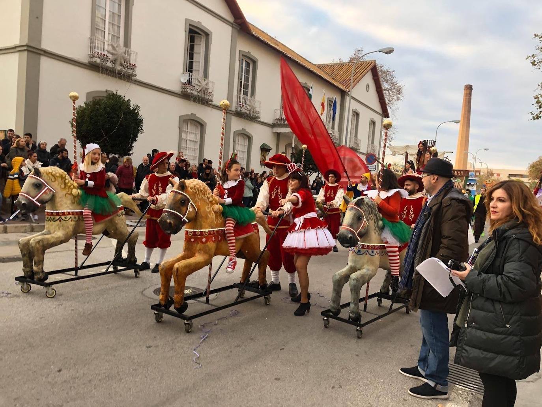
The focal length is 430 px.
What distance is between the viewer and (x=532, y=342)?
2.80 meters

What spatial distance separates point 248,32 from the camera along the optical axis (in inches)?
850

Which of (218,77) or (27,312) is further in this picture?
(218,77)

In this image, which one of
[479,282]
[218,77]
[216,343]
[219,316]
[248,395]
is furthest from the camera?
[218,77]

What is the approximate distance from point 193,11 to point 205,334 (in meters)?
17.0

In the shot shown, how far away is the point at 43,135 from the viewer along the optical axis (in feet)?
43.7

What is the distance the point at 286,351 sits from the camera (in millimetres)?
4527

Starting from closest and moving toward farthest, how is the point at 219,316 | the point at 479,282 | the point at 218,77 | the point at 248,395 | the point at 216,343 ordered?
the point at 479,282 → the point at 248,395 → the point at 216,343 → the point at 219,316 → the point at 218,77

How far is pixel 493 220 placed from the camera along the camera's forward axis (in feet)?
10.1

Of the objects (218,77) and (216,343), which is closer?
(216,343)

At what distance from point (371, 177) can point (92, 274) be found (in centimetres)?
813

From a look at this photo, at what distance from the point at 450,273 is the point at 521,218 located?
0.59m

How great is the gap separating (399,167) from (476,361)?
3709 cm

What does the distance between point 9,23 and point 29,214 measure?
20.9ft

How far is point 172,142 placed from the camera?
719 inches

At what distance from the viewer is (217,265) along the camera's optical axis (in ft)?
27.1

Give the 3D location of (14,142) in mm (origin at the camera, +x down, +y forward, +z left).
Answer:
(-1535, 10914, 6474)

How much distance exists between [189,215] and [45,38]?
36.7ft

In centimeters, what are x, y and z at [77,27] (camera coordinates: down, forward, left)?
(-569, 1398, 626)

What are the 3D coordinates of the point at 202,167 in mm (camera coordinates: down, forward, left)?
(-1336, 16250, 2590)

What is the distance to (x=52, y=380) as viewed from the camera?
355cm

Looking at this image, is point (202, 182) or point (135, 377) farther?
point (202, 182)

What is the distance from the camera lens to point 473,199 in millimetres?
21484
